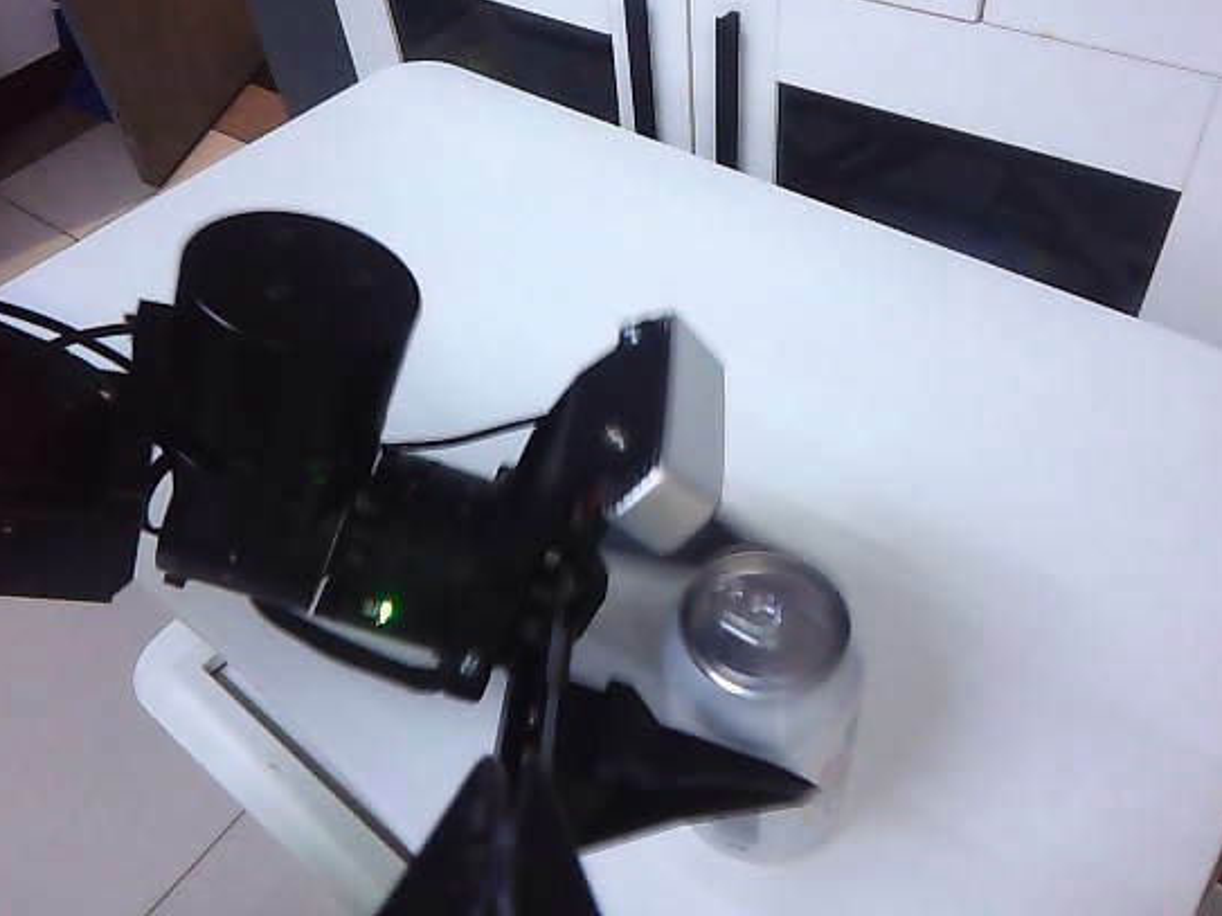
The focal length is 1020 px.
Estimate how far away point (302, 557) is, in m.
0.30
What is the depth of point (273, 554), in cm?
30.1
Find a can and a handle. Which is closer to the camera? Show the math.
Can: at (759, 658), depth ≈ 31.2 cm
Handle: at (635, 3), depth ≈ 71.5 cm
Depths: 31.2 < 71.5
Answer: can
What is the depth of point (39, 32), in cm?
233.8
